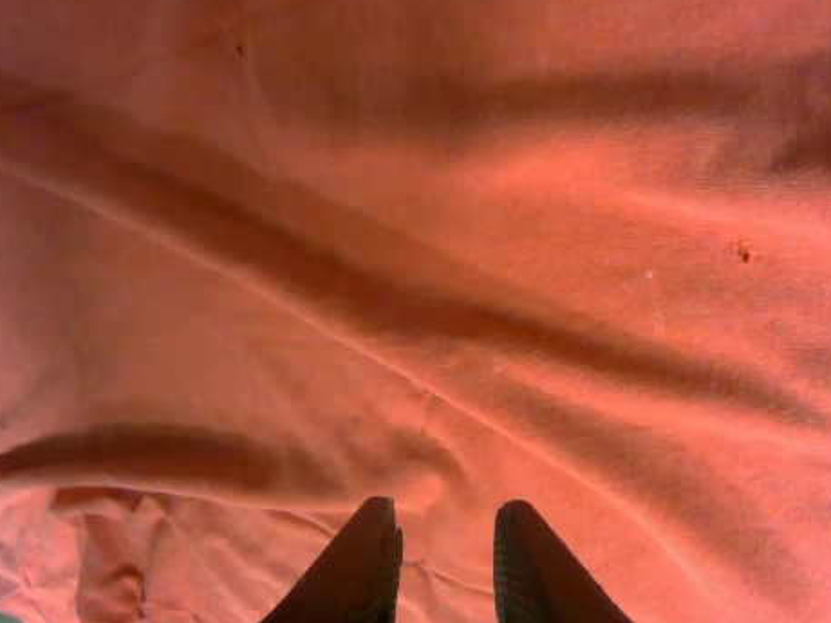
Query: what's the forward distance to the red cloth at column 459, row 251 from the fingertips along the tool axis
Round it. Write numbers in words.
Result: Nine centimetres
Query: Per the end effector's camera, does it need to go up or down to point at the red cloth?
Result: Up
